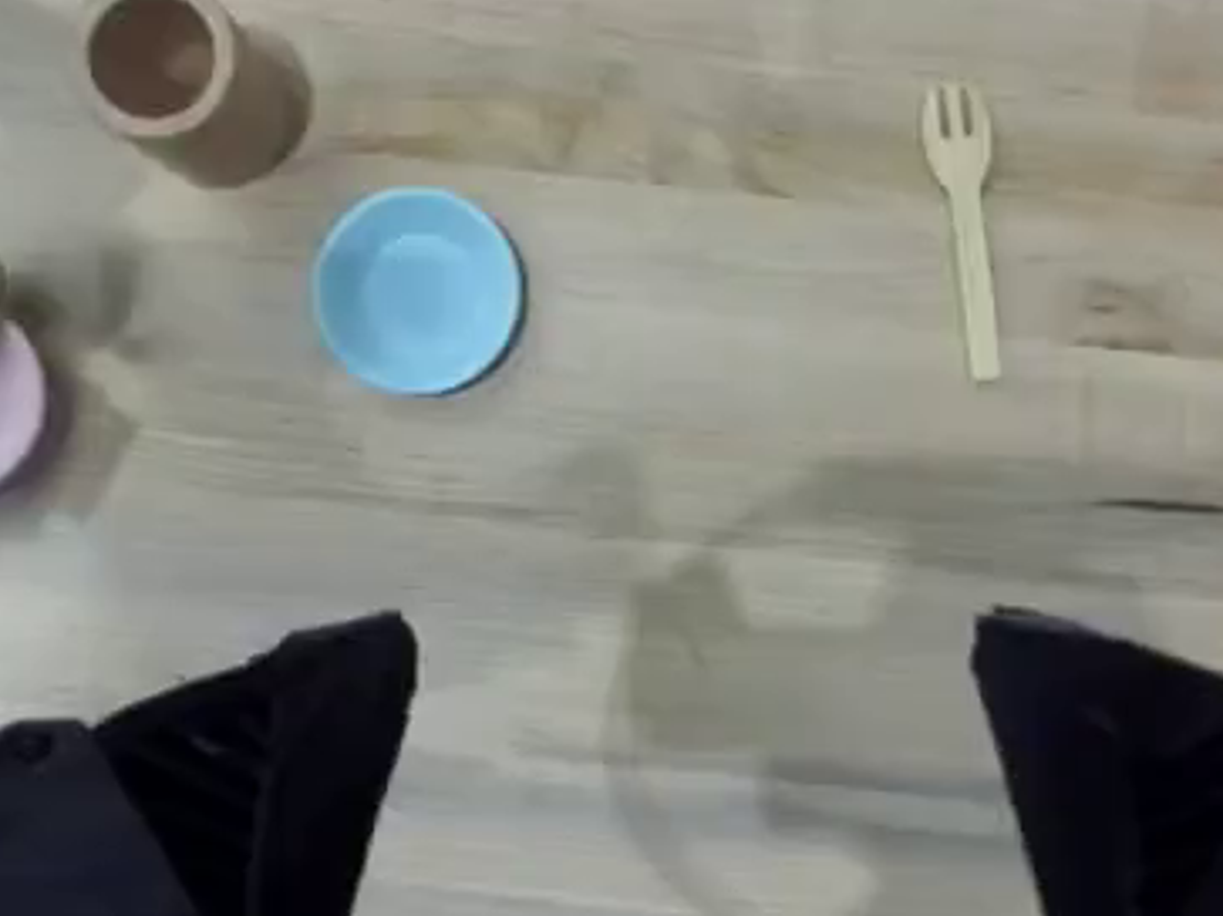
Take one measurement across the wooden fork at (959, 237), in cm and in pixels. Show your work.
True size ≈ 10.7 cm
Opposite edges: (955, 82), (963, 358)
Size in pixels = √((963 − 955)² + (358 − 82)²) = 276 px
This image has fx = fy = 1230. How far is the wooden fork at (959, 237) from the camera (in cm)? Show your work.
Distance = focal length × true size / size in pixels = 1230 × 10.7 / 276 = 47.7 cm
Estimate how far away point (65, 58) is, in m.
0.478
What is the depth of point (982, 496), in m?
0.481
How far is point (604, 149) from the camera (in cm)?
48.0
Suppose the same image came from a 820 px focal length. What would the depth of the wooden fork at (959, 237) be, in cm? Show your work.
Distance = focal length × true size / size in pixels = 820 × 10.7 / 276 = 31.8 cm
